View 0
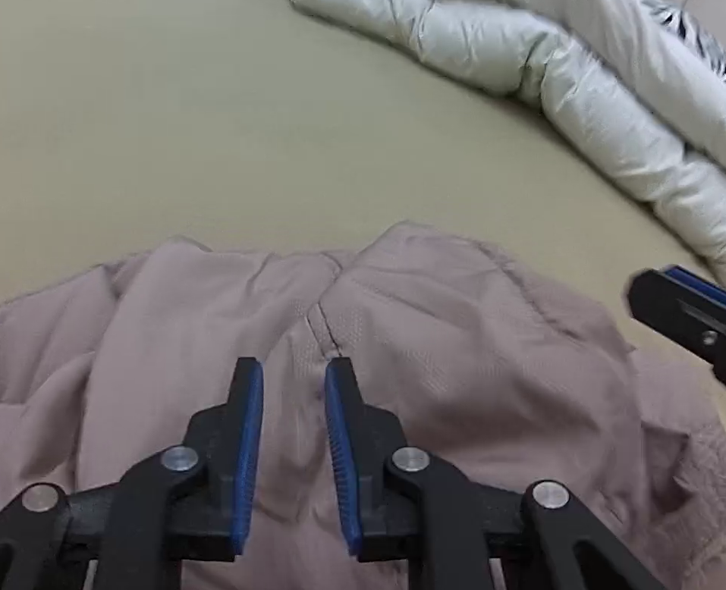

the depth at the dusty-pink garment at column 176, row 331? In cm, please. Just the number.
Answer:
18.9
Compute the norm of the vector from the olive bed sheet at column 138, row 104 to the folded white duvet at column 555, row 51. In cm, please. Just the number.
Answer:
51.9
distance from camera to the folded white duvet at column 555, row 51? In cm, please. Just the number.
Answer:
52.5
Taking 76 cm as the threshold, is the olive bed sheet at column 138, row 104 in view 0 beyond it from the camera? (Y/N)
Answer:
N
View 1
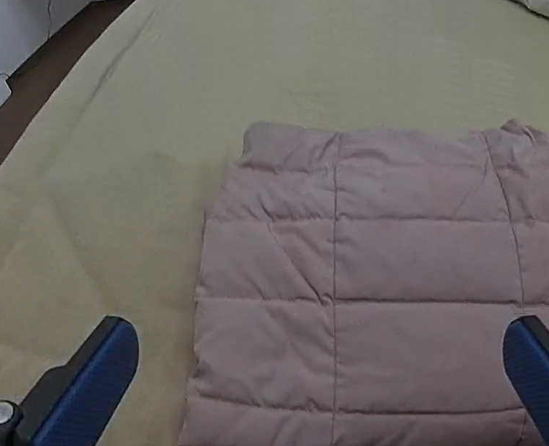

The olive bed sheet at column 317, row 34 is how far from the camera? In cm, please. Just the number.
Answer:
77.2
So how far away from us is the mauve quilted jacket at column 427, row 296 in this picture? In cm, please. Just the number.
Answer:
31.8
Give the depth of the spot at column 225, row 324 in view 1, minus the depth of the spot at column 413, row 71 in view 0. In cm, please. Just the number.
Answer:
-28.0
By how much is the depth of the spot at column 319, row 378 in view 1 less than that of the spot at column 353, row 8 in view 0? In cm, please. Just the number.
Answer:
33.3
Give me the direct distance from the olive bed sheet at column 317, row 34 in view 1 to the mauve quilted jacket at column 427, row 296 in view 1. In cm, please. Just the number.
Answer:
60.9
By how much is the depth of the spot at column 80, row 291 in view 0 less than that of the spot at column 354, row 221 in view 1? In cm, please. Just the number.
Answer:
15.7
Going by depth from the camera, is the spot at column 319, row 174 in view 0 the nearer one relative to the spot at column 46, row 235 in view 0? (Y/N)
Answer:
N
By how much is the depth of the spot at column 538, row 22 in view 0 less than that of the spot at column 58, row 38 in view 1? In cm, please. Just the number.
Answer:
160.7
